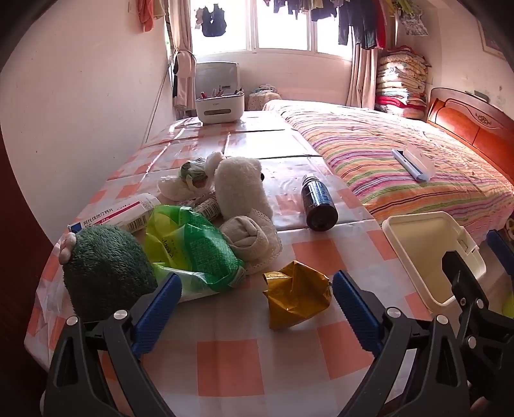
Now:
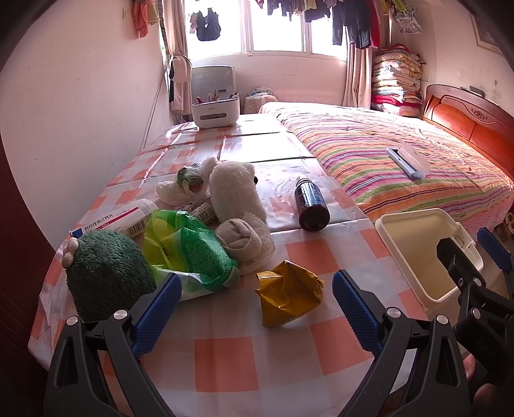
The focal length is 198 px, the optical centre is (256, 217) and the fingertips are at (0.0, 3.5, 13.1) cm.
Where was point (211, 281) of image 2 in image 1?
[217, 281]
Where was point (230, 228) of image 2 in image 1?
[236, 226]
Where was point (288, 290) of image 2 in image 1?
[297, 291]
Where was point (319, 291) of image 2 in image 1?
[328, 293]
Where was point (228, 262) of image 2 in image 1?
[235, 261]
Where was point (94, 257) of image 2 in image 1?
[93, 254]
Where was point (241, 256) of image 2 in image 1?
[247, 255]
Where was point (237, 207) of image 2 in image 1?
[243, 203]
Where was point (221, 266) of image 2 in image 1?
[227, 266]
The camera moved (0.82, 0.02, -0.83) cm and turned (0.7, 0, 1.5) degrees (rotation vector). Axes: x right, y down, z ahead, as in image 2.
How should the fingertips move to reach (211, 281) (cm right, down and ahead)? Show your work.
Match in image 1: (217, 281)
Lens distortion: small
Without the rotation = (217, 281) rotated by (-0.7, 0, -1.5) degrees = (219, 285)
Parallax in x = 219 - 211 = 8 px, too small to triangulate
Depth ≈ 17.4 cm
Right of the camera ≈ -4.2 cm
Down from the camera ≈ 5.9 cm
Offset = (right, down, depth) - fingertips = (-4.2, 5.9, 17.4) - (0.0, 3.5, 13.1) = (-4.2, 2.4, 4.3) cm
Between the fingers? no
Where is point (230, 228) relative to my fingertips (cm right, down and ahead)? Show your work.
Match in image 1: (236, 226)
Lens distortion: small
Without the rotation = (236, 226) rotated by (-0.7, 0, -1.5) degrees = (236, 229)
Parallax in x = 236 - 230 = 6 px, too small to triangulate
Depth ≈ 22.1 cm
Right of the camera = (x - centre x) * depth / focal length = (230 - 256) * 22.1 / 198 = -2.9 cm
Down from the camera = (y - centre y) * depth / focal length = (228 - 217) * 22.1 / 198 = 1.2 cm
Offset = (right, down, depth) - fingertips = (-2.9, 1.2, 22.1) - (0.0, 3.5, 13.1) = (-2.9, -2.3, 9.0) cm
Between the fingers? no
